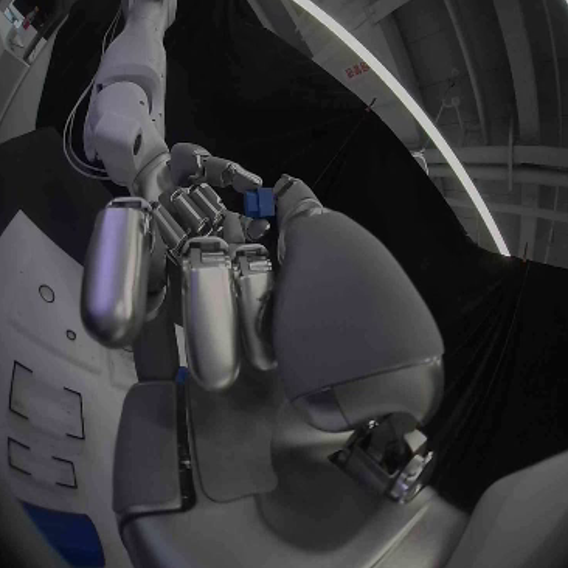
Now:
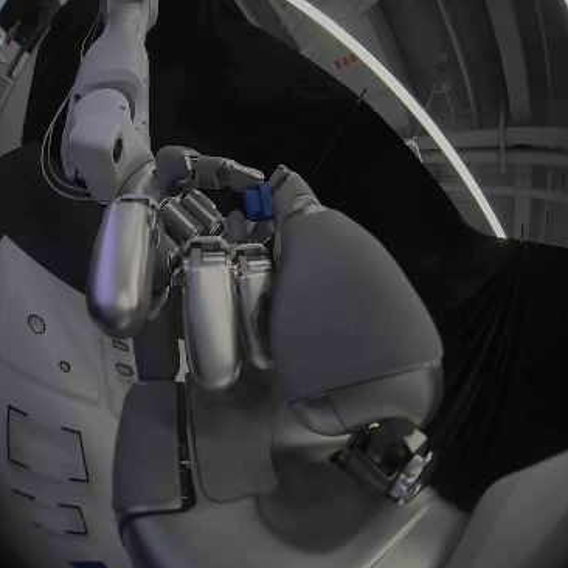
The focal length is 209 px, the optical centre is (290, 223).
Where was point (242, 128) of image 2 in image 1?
[252, 129]
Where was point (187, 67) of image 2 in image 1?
[200, 66]
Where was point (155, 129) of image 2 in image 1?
[167, 124]
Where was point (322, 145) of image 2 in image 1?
[329, 151]
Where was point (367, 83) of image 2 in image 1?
[376, 92]
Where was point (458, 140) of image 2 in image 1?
[466, 155]
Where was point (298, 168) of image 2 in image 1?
[303, 174]
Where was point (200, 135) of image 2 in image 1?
[211, 134]
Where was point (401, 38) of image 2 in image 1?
[413, 50]
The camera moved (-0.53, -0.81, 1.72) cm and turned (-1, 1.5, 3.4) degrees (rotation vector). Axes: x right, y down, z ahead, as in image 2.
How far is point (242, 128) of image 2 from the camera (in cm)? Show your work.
In image 1: (252, 129)
Lens distortion: too large to triangulate
Depth by eye ≈ 94.8 cm
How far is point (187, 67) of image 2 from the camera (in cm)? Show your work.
In image 1: (200, 66)
Lens distortion: too large to triangulate
Depth by eye ≈ 84.6 cm
